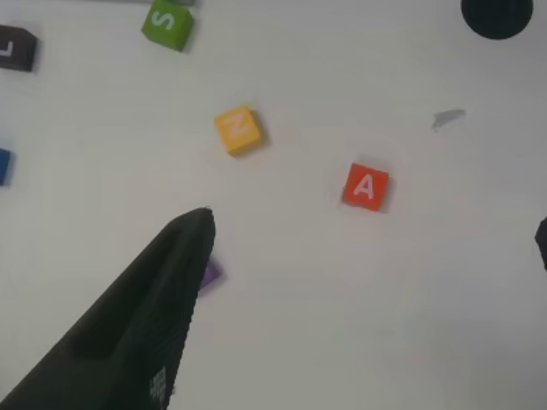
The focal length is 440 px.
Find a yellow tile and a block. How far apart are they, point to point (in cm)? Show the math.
Yellow tile: pixel (237, 126), depth: about 33.7 cm
Block: pixel (11, 43), depth: about 34.0 cm
Gap across the image: about 19.1 cm
Depth gap = 34.0 - 33.7 = 0.3 cm
Total distance = sqrt(gap across the image^2 + depth gap^2) = sqrt(19.1^2 + 0.3^2) = 19.1 cm
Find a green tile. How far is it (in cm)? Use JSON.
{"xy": [168, 25], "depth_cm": 34.0}
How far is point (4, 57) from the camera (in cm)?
34.0
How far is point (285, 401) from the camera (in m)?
0.34
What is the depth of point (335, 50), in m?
0.36
